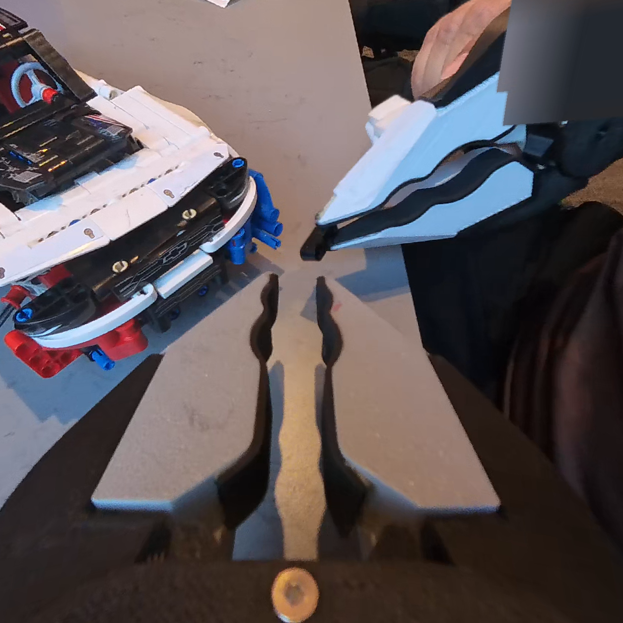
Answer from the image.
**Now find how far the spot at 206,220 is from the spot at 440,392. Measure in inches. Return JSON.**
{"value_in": 4.1}

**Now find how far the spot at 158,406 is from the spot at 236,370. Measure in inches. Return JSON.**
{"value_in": 0.7}

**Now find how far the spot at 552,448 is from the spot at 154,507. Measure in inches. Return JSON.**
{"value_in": 9.8}

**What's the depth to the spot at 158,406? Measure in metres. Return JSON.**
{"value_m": 0.080}

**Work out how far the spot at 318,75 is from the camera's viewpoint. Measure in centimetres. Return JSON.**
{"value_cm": 32.6}

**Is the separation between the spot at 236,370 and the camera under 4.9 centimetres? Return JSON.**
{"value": false}

